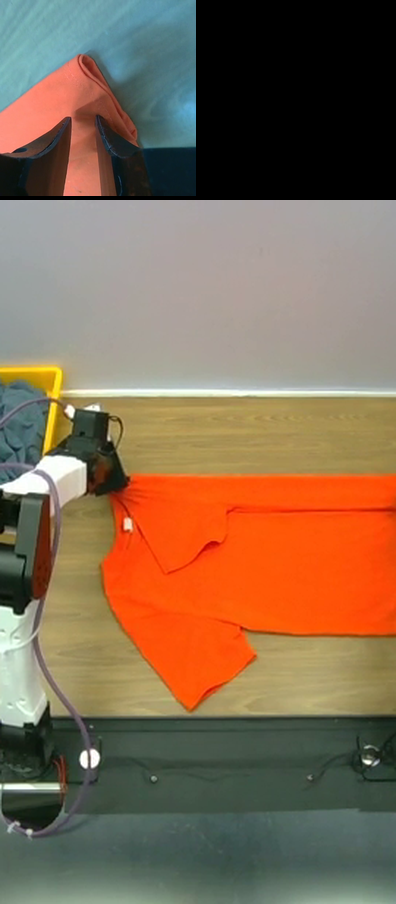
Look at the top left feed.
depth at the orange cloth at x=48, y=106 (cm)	16.1
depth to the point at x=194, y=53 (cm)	11.6
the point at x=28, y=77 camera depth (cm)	16.6
